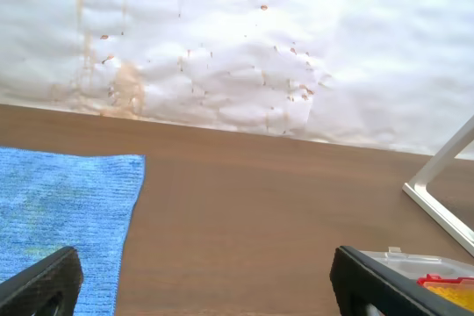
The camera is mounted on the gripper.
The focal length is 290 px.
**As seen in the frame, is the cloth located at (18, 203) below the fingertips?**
No

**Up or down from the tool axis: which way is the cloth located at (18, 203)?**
Down

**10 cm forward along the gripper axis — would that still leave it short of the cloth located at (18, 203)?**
Yes

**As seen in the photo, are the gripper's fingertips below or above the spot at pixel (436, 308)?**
Above

